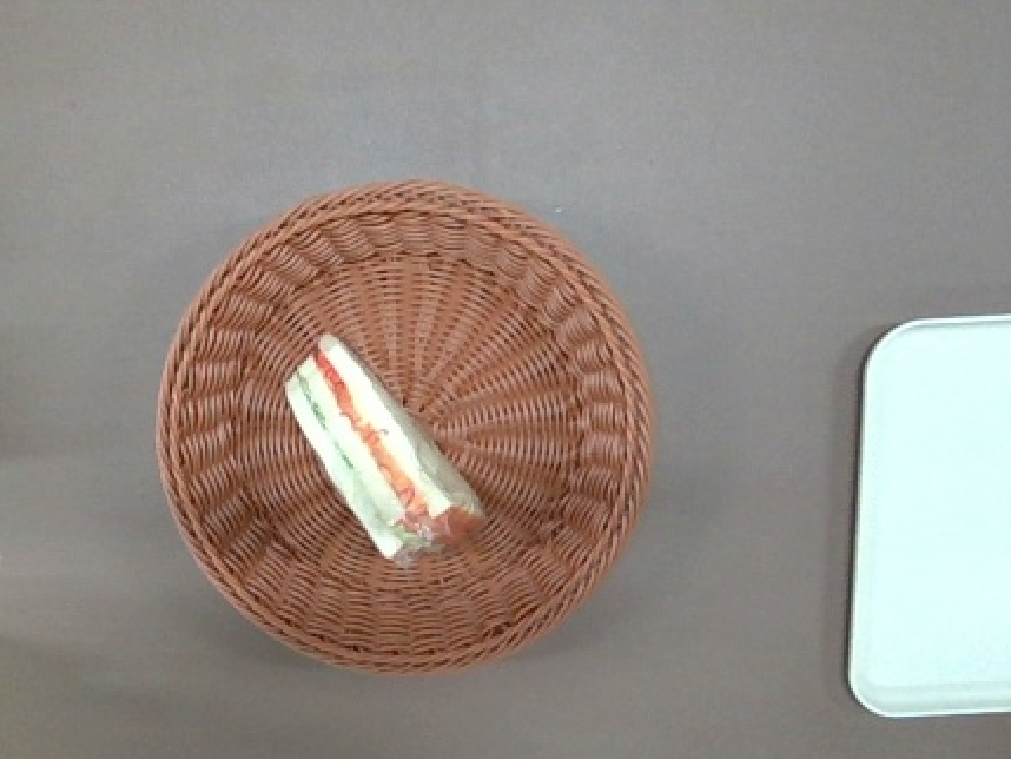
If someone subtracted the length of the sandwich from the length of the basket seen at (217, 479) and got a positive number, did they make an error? no
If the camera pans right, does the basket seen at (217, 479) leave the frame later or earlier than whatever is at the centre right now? earlier
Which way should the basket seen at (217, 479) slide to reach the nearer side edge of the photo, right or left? left
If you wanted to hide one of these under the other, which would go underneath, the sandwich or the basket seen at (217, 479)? the sandwich
